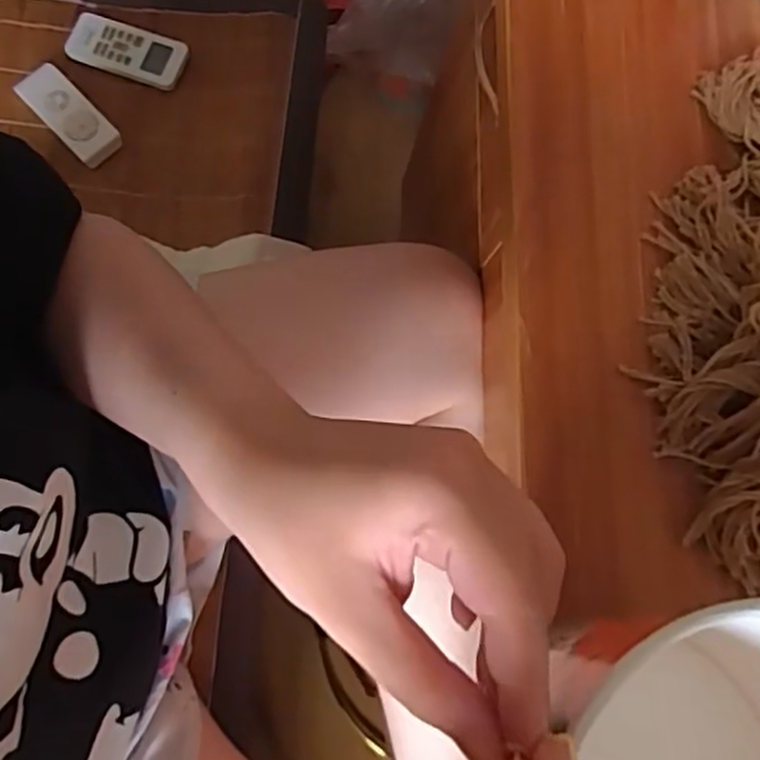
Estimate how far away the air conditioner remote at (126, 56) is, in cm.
80.4
